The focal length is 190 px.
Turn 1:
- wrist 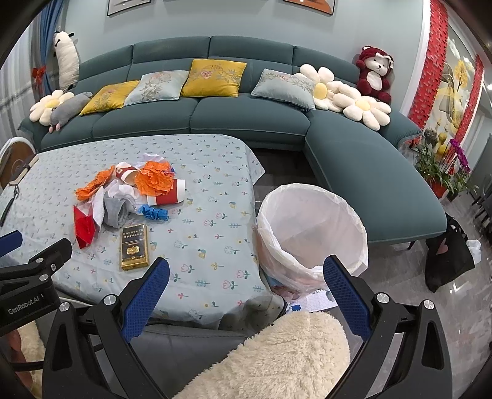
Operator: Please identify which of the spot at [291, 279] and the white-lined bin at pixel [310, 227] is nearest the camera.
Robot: the spot at [291, 279]
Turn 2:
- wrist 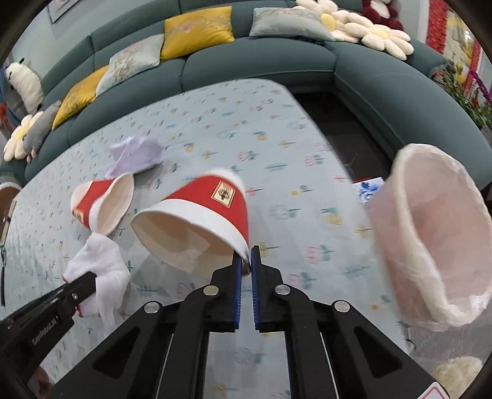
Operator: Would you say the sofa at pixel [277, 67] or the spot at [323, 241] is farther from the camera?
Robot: the sofa at pixel [277, 67]
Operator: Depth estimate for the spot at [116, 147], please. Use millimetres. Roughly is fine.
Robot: 213 millimeters
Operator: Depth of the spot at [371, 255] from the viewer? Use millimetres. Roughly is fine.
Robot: 147 millimeters
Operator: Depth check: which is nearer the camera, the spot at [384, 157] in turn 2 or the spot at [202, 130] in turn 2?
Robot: the spot at [202, 130] in turn 2
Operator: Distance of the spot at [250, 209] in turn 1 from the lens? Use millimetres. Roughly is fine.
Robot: 428 millimeters
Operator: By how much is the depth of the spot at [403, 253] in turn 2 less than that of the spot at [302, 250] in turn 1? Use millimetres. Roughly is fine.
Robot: 464 millimeters
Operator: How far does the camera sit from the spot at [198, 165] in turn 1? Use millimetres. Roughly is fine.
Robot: 518 millimeters
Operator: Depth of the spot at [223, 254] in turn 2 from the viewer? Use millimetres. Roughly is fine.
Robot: 148 millimeters
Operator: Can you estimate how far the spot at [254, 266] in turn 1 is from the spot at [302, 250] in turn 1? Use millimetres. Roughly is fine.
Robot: 305 millimeters
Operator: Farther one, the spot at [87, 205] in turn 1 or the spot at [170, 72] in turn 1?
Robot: the spot at [170, 72] in turn 1
